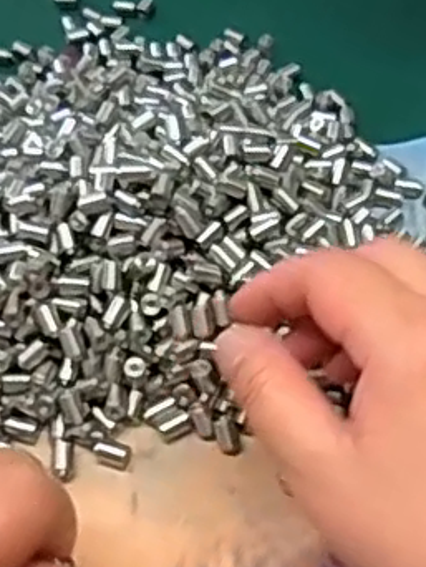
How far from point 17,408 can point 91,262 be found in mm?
59

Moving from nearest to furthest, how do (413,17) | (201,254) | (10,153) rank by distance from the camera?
1. (201,254)
2. (10,153)
3. (413,17)

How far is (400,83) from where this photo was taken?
62.2 cm

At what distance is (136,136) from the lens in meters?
0.387

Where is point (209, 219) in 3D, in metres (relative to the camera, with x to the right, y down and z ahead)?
(-0.001, -0.024, 0.353)

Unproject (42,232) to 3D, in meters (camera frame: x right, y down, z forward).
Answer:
(-0.064, -0.019, 0.354)

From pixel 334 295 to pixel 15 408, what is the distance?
0.448 ft

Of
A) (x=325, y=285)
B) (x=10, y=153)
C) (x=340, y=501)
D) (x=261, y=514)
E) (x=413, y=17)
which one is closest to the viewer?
(x=340, y=501)

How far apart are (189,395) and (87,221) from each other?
0.075 meters

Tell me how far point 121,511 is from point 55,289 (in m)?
0.083

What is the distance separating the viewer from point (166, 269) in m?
0.343

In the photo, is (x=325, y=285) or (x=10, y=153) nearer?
(x=325, y=285)

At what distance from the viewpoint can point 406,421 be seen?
0.232 m

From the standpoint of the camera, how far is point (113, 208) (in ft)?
1.145

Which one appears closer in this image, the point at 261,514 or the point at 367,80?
the point at 261,514

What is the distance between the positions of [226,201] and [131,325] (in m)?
0.062

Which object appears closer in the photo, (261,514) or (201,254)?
(261,514)

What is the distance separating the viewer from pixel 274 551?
1.009 ft

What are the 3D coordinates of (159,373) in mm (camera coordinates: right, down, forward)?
(-19, 33, 342)

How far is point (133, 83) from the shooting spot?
43.8cm

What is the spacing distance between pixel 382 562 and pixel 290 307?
76 millimetres

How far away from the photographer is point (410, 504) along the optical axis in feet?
0.750

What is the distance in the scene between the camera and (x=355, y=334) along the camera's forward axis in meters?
0.250
